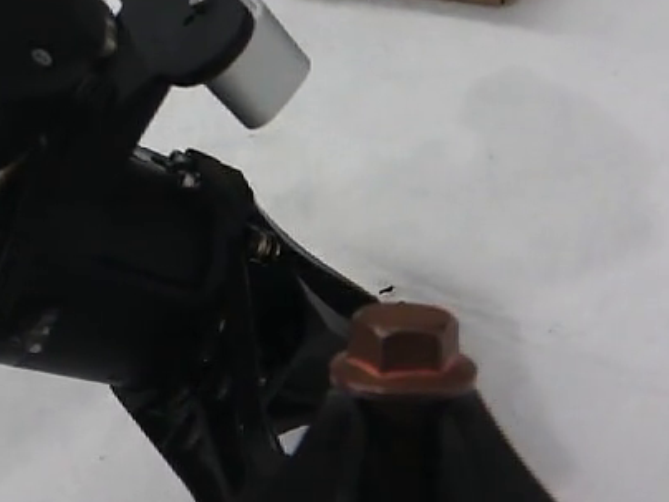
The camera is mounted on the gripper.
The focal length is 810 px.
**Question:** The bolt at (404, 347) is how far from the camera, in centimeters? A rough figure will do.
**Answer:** The camera is 10 cm from the bolt at (404, 347).

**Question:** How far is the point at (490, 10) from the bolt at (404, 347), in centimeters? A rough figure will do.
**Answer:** 26 cm or so.

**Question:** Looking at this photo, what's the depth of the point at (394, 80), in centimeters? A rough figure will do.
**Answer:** 34 cm, roughly.

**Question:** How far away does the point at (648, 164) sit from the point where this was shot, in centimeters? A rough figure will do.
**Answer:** Its depth is about 27 cm.

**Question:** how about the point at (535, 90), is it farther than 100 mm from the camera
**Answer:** yes

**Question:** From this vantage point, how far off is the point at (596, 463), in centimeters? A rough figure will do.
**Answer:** I'd estimate 24 cm.

